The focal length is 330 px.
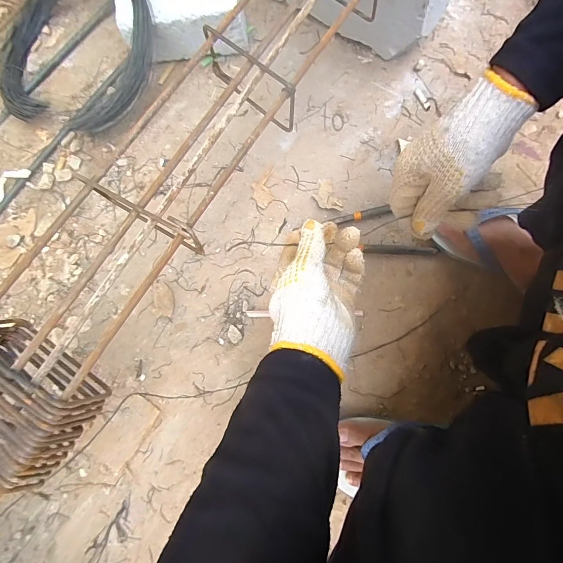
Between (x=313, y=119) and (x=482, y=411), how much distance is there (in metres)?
0.496

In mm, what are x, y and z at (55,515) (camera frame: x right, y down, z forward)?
(-307, 318, 493)

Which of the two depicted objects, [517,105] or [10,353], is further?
[10,353]

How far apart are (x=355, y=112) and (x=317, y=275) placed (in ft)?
1.370

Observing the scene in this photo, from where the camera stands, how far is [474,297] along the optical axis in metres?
0.495

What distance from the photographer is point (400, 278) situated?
19.97 inches

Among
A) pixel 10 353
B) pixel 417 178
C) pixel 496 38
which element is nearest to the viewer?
pixel 417 178

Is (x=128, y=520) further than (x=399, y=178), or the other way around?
(x=128, y=520)

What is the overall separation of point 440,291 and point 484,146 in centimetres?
29.6

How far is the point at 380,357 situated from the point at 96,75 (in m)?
0.696

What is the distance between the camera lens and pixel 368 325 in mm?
504

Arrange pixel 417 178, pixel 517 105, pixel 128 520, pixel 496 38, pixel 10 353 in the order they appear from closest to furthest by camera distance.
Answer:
pixel 517 105
pixel 417 178
pixel 10 353
pixel 128 520
pixel 496 38

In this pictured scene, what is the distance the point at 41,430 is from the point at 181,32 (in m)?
0.589

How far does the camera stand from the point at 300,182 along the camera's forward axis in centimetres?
54.8

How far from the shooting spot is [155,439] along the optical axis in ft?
1.643

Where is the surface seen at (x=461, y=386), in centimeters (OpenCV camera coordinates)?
(26.4, 15.1, 48.7)

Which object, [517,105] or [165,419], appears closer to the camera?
[517,105]

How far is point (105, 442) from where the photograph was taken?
507mm

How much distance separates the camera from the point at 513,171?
51.5 cm

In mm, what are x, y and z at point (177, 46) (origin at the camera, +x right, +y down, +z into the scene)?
(-179, -412, 559)

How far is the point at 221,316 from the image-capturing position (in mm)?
526

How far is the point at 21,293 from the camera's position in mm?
554

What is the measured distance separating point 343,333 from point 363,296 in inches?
10.24
